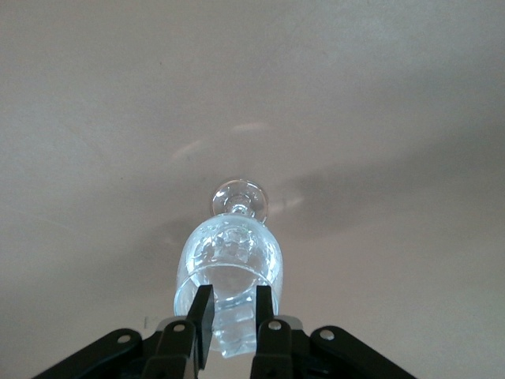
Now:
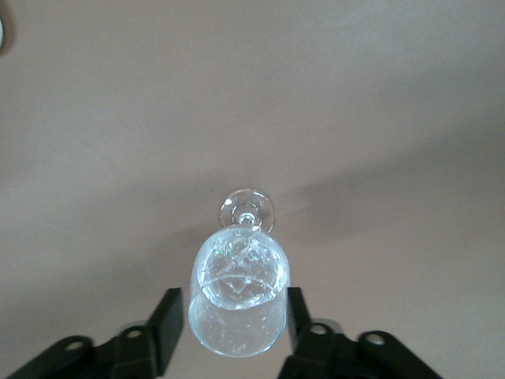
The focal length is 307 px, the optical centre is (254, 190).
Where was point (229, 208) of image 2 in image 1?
[221, 199]
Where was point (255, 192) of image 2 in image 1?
[248, 182]
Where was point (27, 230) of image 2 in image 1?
[9, 221]
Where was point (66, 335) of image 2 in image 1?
[51, 329]
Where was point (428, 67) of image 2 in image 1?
[427, 55]
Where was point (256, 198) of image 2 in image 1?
[249, 189]
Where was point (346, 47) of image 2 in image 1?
[343, 33]
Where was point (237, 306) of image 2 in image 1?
[228, 297]
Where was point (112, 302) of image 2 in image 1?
[99, 295]
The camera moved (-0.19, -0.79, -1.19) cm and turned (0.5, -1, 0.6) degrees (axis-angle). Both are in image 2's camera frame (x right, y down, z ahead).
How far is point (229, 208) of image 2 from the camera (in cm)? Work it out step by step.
Same point in image 1: (221, 199)
Lens distortion: small
Corrected for the turn = (221, 199) rotated by (-0.5, 1, -0.6) degrees = (227, 202)
Disparity in y = 202 - 208 = -6 px, too small to triangulate
Depth by eye ≈ 38.1 cm
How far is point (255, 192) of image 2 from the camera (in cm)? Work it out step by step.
Same point in image 1: (248, 182)
Lens distortion: small
Corrected for the turn = (248, 182) rotated by (-0.5, 1, -0.6) degrees = (253, 185)
Disparity in y = 185 - 192 = -7 px, too small to triangulate
Depth by eye ≈ 37.7 cm
